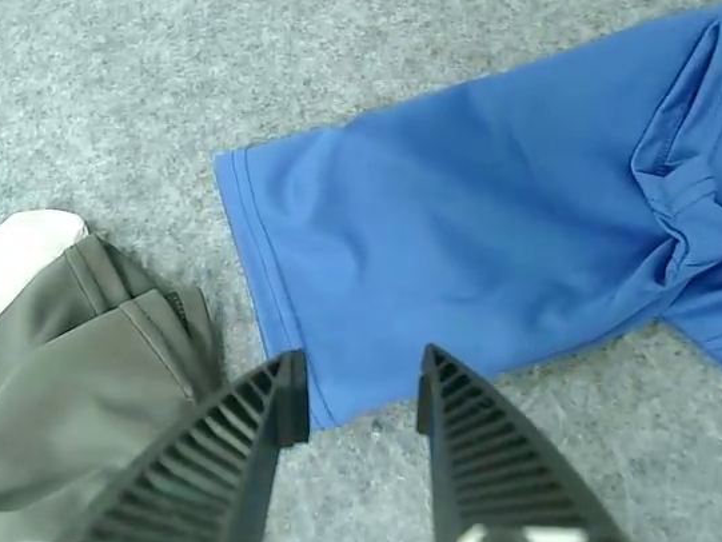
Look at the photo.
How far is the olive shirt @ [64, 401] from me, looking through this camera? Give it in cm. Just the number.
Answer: 26.5
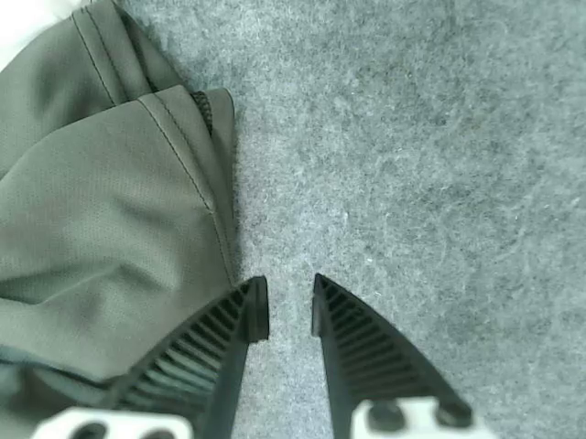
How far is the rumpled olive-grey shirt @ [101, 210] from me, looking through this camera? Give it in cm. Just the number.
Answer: 17.6
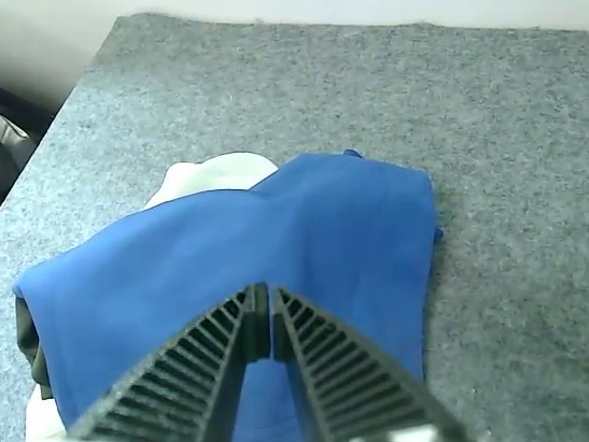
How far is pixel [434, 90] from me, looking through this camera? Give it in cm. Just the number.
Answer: 45.7
